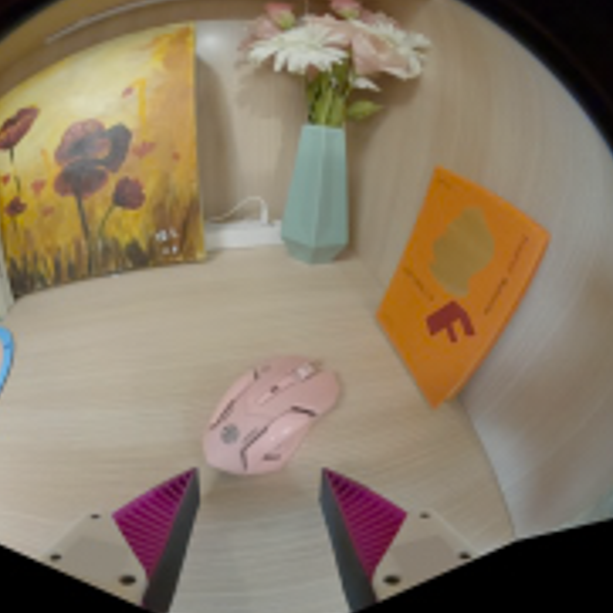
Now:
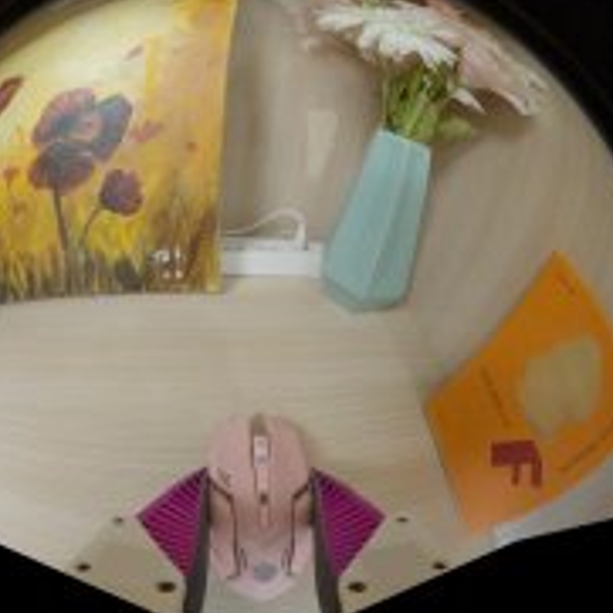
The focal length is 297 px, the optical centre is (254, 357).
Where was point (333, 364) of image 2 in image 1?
[296, 295]
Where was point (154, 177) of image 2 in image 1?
[152, 181]
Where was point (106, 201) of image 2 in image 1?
[118, 200]
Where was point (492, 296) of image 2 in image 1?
[411, 223]
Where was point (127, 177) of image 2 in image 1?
[132, 182]
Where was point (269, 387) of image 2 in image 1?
[247, 311]
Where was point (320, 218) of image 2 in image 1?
[280, 201]
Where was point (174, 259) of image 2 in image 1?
[170, 237]
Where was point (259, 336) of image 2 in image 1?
[238, 284]
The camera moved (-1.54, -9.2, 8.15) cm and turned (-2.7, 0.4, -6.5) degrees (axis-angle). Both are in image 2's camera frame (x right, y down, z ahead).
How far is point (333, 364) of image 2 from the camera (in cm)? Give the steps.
Same point in image 1: (296, 295)
Lens distortion: small
Corrected for the turn = (296, 295) rotated by (2.7, -0.4, 6.5) degrees = (302, 285)
Parallax in y = 285 − 364 = -79 px
Pixels from centre = 285 − 357 = -72 px
Depth = (focal length × move down − pixels from centre × move ahead) ÷ parallax = (297 × (-9.2) − (-72) × 8.15) ÷ (-79) = (-2732.4 − (-586.8)) ÷ (-79) = -2145.6 ÷ (-79) = 27.2 cm
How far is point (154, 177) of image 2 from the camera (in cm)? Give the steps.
Same point in image 1: (152, 181)
Lens distortion: too large to triangulate
Depth ≈ 22.0 cm
